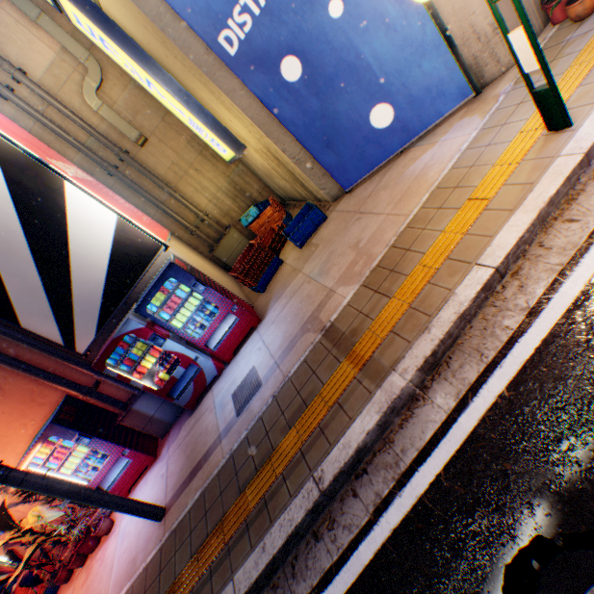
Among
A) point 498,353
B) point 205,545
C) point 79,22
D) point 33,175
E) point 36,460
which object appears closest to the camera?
point 498,353

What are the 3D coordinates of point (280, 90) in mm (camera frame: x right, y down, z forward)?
(-281, -3550, 5315)

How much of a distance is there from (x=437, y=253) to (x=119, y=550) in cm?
712

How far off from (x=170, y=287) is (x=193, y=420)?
2698 millimetres

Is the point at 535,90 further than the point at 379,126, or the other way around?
the point at 379,126

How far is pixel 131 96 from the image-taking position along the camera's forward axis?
8.10 m

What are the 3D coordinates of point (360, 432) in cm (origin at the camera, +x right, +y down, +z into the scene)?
(63, 135, 306)

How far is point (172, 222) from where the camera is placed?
365 inches

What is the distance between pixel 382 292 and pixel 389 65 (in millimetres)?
3603

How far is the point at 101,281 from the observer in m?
5.74

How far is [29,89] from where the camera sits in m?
7.21

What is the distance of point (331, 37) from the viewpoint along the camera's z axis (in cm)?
463

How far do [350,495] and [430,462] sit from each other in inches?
34.5

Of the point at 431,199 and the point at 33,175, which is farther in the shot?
the point at 33,175

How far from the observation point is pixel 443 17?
4.40m

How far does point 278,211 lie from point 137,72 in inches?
176

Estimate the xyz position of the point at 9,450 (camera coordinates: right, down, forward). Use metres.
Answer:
(-5.78, 3.07, 6.19)

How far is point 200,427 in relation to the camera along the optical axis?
572cm

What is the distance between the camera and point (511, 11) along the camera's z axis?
434cm

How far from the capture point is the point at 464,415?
263 cm

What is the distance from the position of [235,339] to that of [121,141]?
21.2ft

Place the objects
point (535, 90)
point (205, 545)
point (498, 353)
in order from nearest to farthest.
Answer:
1. point (498, 353)
2. point (535, 90)
3. point (205, 545)

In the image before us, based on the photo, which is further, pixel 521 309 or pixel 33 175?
pixel 33 175
